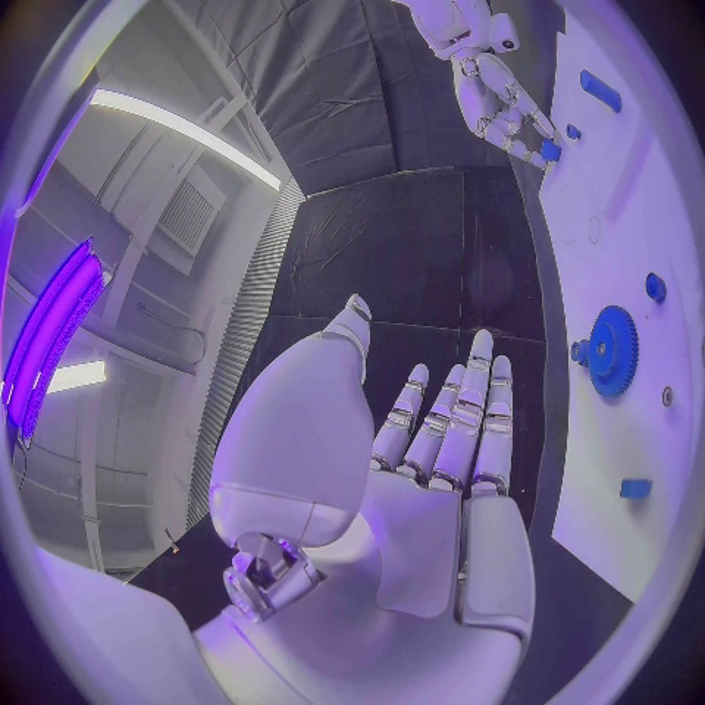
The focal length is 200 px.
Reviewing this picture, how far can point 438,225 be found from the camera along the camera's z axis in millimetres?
785

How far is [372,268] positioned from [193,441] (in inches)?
61.00

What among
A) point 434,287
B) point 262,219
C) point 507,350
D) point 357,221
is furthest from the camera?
point 262,219

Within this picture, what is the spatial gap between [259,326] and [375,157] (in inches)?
42.62

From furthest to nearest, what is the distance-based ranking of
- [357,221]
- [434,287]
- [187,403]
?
[187,403] > [357,221] > [434,287]

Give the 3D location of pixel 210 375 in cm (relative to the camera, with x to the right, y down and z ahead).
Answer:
(-106.6, 12.2, 122.9)

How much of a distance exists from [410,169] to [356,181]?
35.6 cm

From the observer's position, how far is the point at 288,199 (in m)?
1.47

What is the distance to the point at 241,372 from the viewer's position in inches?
42.92

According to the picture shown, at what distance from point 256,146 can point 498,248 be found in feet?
9.33

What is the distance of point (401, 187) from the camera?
950mm

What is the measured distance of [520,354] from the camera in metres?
0.53

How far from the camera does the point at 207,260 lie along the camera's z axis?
66.32 inches

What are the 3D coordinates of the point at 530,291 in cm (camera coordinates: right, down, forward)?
(64.0, -18.5, 55.5)

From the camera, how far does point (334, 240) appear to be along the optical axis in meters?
1.01

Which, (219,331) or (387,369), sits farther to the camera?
(219,331)

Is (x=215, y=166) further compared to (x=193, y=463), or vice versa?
(x=215, y=166)

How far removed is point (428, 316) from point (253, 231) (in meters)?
1.66

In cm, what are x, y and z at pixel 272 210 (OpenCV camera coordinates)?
(-75.7, -103.4, 152.9)

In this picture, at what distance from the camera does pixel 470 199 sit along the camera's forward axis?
760 millimetres

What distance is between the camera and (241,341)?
1.17 meters

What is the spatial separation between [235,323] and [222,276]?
586 millimetres

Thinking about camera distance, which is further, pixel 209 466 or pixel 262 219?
pixel 262 219
